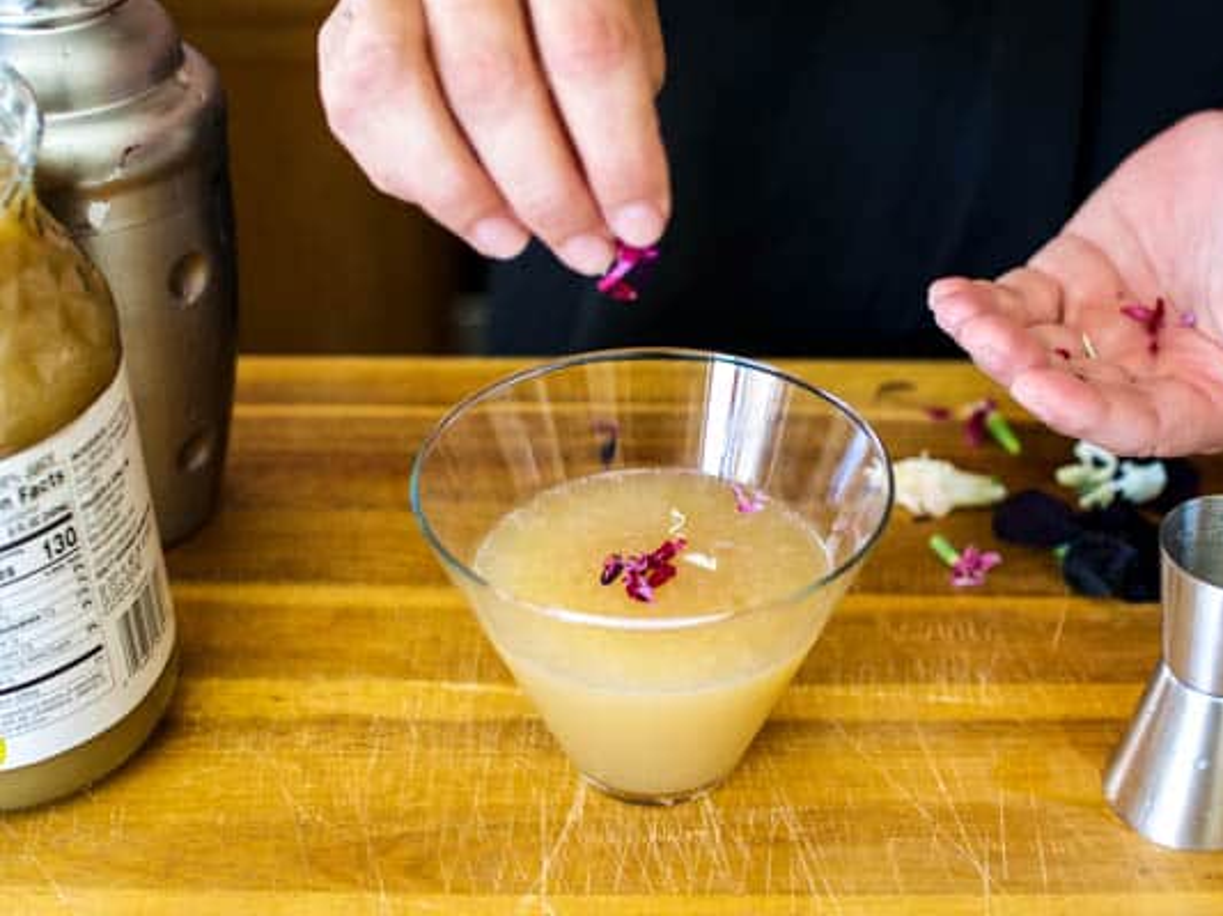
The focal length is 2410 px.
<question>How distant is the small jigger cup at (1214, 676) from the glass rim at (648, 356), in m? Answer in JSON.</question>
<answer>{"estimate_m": 0.161}</answer>
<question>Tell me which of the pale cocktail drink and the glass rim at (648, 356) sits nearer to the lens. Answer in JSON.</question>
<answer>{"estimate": "pale cocktail drink"}</answer>
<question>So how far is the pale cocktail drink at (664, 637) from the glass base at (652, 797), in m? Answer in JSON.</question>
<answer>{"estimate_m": 0.062}</answer>
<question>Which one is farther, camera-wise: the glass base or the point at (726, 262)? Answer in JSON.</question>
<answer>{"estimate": "point at (726, 262)"}</answer>
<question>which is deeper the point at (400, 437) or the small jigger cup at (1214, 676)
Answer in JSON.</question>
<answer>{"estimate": "point at (400, 437)"}</answer>
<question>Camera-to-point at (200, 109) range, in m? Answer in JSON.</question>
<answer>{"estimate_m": 0.574}</answer>
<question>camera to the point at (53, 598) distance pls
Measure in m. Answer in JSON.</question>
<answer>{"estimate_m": 0.516}</answer>
